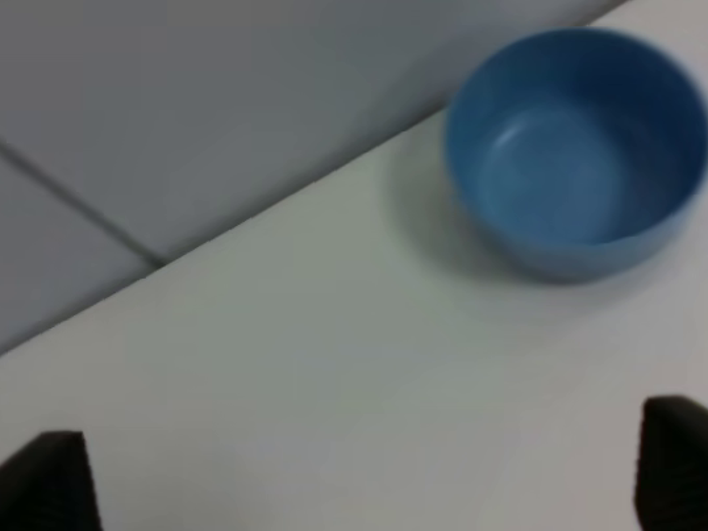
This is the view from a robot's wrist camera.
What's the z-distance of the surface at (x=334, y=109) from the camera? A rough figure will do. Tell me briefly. It's roughly 40 cm from the lens.
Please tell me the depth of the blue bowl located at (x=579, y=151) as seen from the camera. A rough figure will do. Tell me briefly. I'd say 39 cm.
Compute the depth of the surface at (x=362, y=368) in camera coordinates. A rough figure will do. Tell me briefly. The depth is 35 cm.
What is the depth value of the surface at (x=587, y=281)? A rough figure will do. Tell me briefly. Roughly 36 cm from the viewpoint.
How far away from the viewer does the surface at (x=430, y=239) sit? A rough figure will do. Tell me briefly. The depth is 37 cm.
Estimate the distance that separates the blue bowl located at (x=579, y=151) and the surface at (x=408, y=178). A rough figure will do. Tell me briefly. 8 cm or so.
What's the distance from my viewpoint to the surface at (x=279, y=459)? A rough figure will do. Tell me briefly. Looks like 34 cm.
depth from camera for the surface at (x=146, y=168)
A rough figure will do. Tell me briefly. Looks like 38 cm.
